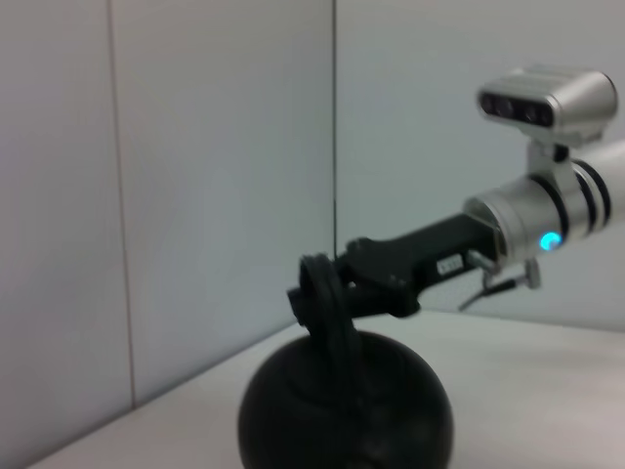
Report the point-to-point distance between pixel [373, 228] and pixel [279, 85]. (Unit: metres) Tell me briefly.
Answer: 0.251 m
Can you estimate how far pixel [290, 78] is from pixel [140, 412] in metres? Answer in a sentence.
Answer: It's about 0.431 m.
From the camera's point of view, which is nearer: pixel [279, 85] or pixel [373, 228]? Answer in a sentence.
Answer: Pixel [279, 85] is closest.
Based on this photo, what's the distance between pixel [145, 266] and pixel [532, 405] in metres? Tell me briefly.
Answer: Close to 0.374 m.
